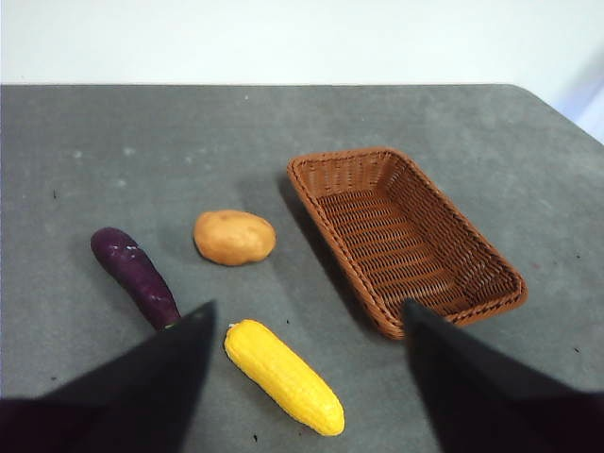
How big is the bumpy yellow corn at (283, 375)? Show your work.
Actual span ≈ 13.4 cm
Opposite edges: (231, 326), (342, 430)
Span in the image = √((342 - 231)² + (430 - 326)²) = 152 px
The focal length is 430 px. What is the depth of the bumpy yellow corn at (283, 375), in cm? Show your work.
Depth = focal length × actual span / span in the image = 430 × 13.4 / 152 = 37.9 cm
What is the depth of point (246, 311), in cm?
45.8
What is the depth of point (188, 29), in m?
0.715
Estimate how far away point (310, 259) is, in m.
0.532
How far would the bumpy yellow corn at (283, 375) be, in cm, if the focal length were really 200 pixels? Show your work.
Depth = focal length × actual span / span in the image = 200 × 13.4 / 152 = 17.6 cm
